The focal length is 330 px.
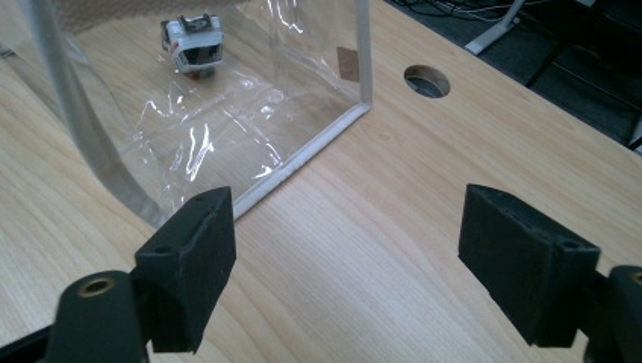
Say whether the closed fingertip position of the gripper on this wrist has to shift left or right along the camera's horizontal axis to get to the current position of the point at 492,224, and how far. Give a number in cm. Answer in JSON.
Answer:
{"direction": "right", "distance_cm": 3.5}

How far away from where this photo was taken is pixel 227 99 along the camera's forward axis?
0.277 meters

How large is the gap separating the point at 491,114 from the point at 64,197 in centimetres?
35.8

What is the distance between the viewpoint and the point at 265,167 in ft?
0.811

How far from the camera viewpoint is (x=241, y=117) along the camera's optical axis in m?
0.269

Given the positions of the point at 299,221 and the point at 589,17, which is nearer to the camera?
the point at 299,221

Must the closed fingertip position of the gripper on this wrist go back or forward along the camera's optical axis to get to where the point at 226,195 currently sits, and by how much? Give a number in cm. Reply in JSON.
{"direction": "back", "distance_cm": 2.0}

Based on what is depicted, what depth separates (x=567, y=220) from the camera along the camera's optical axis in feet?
0.864

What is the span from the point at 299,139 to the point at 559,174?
0.759ft

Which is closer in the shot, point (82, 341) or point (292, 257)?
point (82, 341)

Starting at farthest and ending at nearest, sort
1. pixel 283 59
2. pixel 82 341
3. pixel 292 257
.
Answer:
pixel 283 59 > pixel 292 257 > pixel 82 341

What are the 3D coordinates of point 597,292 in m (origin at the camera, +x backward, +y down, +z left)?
(-0.064, 0.022, -0.055)

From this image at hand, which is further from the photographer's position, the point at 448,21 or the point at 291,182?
the point at 448,21

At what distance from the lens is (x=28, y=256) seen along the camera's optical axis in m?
0.191

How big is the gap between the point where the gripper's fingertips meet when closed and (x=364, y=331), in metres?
0.118

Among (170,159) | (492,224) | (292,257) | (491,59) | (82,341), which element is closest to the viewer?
(82,341)

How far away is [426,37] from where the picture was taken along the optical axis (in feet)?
1.222

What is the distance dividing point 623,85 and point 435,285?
193.4 cm

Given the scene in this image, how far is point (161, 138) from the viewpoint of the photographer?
247mm

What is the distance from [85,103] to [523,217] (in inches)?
5.06

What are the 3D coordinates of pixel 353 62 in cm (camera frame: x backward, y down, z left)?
(-26.1, -9.6, -2.7)

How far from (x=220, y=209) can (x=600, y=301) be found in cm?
8.4

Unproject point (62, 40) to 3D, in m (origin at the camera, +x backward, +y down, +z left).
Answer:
(-0.086, -0.037, 0.067)

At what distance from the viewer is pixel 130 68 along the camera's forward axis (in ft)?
0.919

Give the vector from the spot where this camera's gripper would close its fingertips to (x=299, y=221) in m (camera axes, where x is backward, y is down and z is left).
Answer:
(-0.116, 0.019, 0.023)

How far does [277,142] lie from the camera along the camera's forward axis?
26.1 cm

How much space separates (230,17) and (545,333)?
363 millimetres
